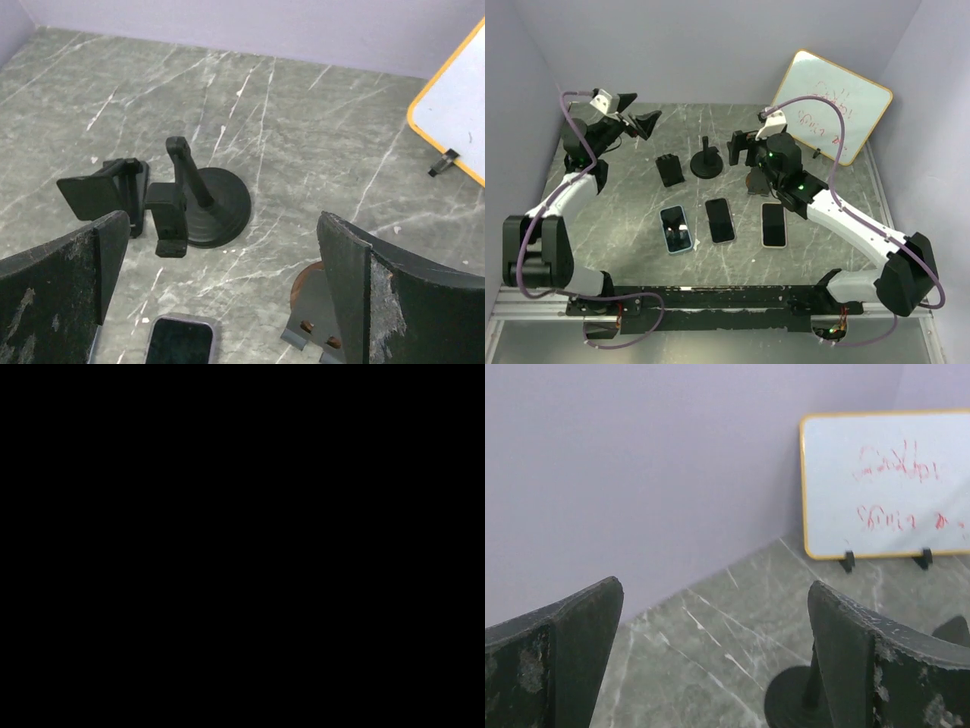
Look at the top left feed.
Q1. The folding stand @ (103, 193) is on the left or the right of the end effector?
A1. left

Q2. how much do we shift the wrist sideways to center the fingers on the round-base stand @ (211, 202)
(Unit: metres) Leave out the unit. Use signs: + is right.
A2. -0.024

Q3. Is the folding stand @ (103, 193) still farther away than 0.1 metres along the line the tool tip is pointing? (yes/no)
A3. yes

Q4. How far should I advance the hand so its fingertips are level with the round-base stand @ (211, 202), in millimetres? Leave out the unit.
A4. 169

